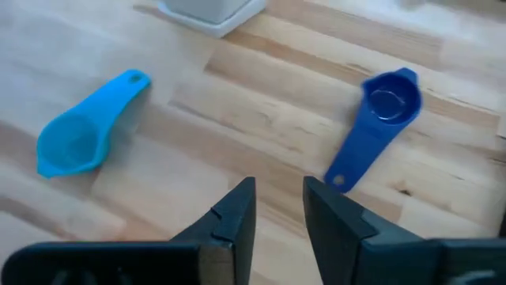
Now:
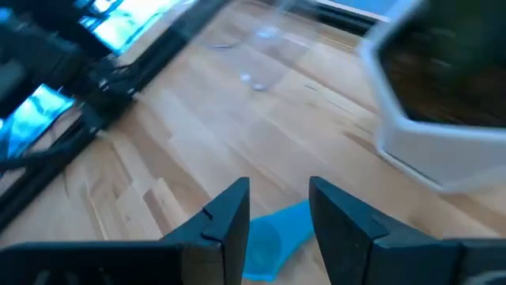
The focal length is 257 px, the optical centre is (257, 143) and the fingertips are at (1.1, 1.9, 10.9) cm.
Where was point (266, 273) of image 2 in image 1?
[85, 163]
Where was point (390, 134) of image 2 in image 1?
out of view
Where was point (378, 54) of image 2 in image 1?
out of view
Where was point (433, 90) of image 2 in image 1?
out of view
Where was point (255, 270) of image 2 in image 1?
[70, 163]
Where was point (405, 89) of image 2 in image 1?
out of view
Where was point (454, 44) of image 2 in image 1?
out of view
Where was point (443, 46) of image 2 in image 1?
out of view
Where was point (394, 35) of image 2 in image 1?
out of view
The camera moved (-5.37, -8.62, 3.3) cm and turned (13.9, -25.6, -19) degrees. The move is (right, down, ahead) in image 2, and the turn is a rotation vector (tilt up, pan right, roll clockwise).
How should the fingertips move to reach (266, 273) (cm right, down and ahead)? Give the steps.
In image 1: (85, 163)
Lens distortion: small
Without the rotation = (85, 163) rotated by (-13.9, 25.6, 19) degrees = (209, 186)
Shift in y = 186 - 273 = -87 px
Pixels from centre = 186 - 143 = 43 px
Depth = (focal length × move down - pixels from centre × move ahead) / shift = (257 × (-8.62) - 43 × 3.3) / (-87) = (-2215.34 - 141.9) / (-87) = -2357.24 / (-87) = 27.1 cm
Right of the camera = (x - centre x) × depth / focal length = (266 - 257) × 27.1 / 257 = 0.9 cm
Down from the camera = (y - centre y) × depth / focal length = (273 - 143) × 27.1 / 257 = 13.7 cm
Offset = (right, down, depth) - fingertips = (0.9, 13.7, 27.1) - (1.1, 1.9, 10.9) = (-0.2, 11.8, 16.2) cm
Is that point where the fingertips would close? no
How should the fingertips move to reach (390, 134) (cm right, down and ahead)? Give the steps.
In image 1: out of view, so can't triangulate
Depth by eye ≈ 19.8 cm
Right of the camera ≈ 10.4 cm
Down from the camera ≈ -0.7 cm
Offset = (right, down, depth) - fingertips = (10.4, -0.7, 19.8) - (1.1, 1.9, 10.9) = (9.3, -2.6, 8.9) cm
Is that point where the fingertips would close? no
